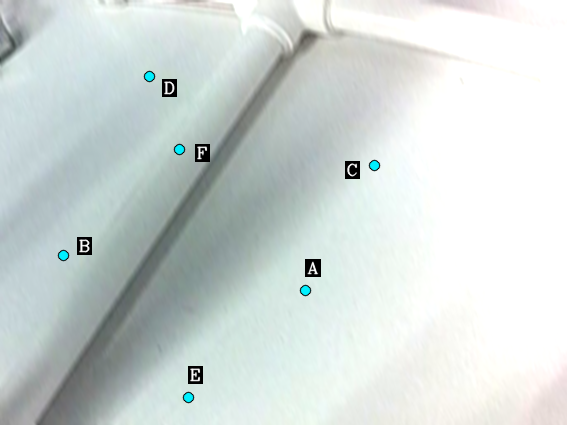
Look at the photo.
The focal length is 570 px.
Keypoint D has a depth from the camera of 0.365 m.
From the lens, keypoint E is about 0.249 m away.
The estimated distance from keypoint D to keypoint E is 0.215 m.
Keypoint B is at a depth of 0.311 m.
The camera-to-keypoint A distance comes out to 0.261 m.
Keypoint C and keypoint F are 0.101 m apart.
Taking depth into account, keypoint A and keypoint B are 0.146 m apart.
